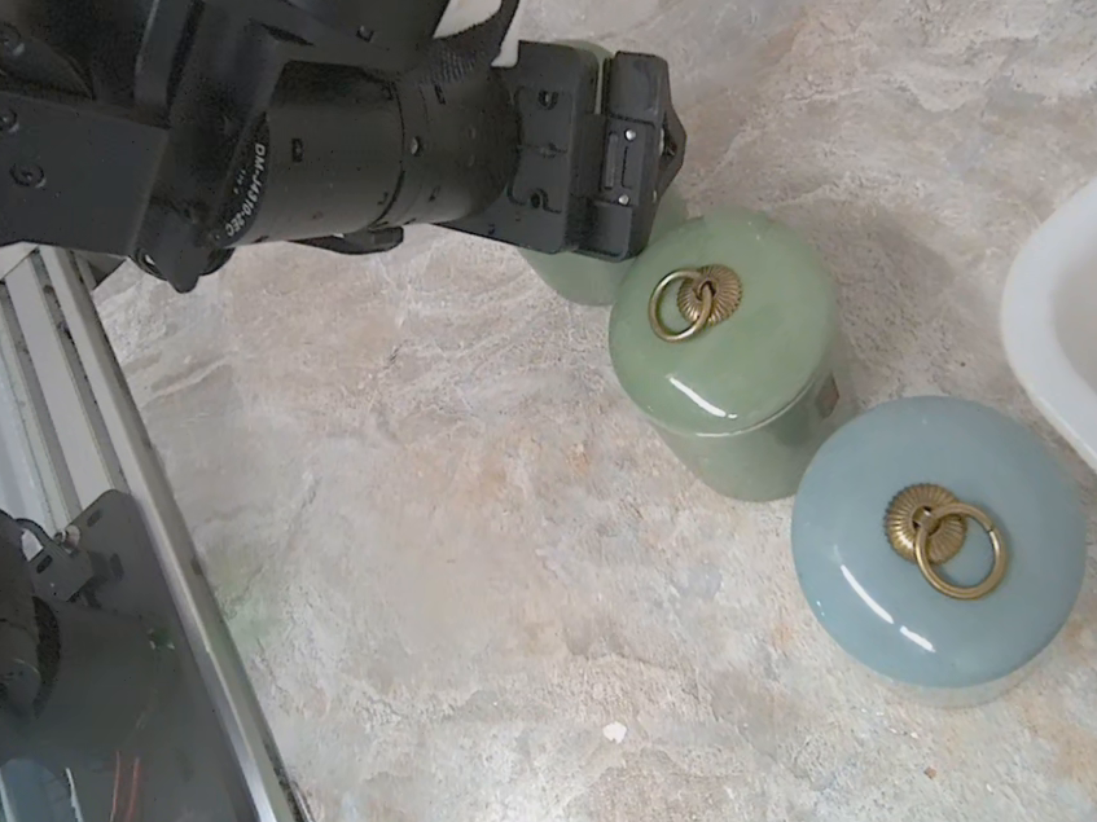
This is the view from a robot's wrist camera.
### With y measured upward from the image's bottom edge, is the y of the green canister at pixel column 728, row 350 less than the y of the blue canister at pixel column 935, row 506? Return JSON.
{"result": "no"}

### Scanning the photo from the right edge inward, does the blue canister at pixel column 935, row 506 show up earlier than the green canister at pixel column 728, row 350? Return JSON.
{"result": "yes"}

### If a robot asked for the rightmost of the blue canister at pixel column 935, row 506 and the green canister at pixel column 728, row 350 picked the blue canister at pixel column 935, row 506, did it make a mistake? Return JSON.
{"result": "no"}

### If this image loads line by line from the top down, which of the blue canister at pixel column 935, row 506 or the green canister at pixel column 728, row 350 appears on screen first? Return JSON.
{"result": "the green canister"}

